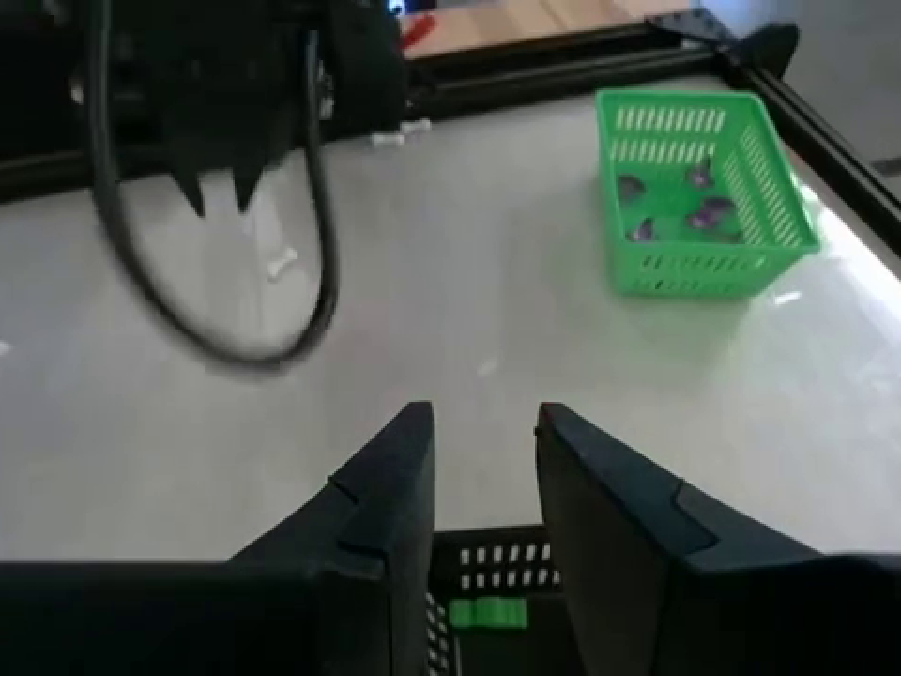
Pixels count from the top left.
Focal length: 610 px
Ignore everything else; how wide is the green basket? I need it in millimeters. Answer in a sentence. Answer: The span of the green basket from edge to edge is 114 mm.
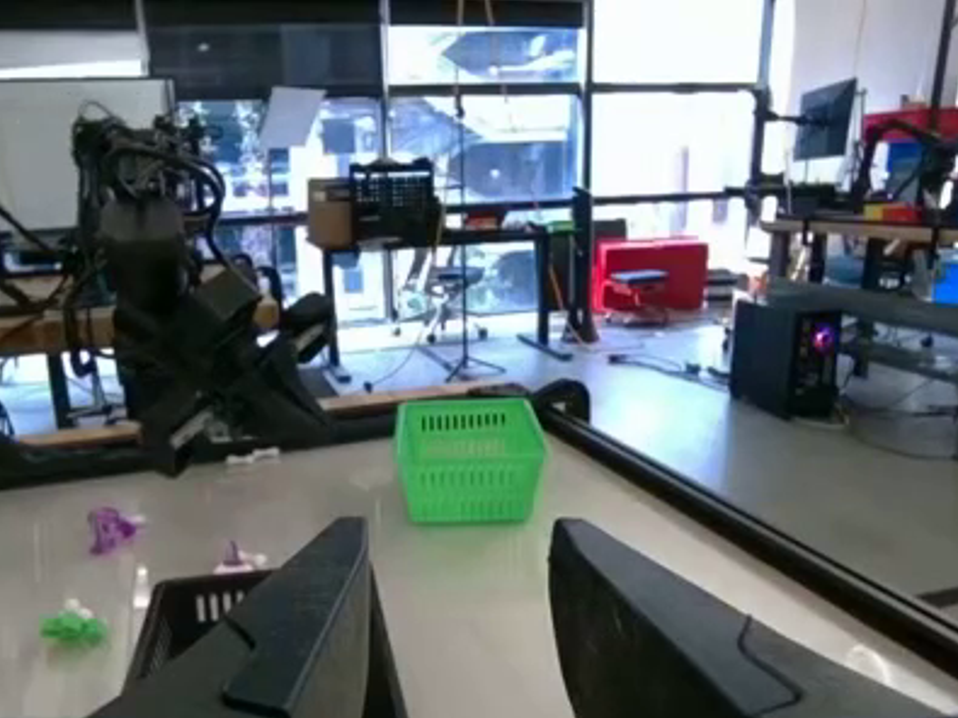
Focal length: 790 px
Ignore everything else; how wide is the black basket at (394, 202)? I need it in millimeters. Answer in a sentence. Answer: The span of the black basket at (394, 202) from edge to edge is 381 mm.
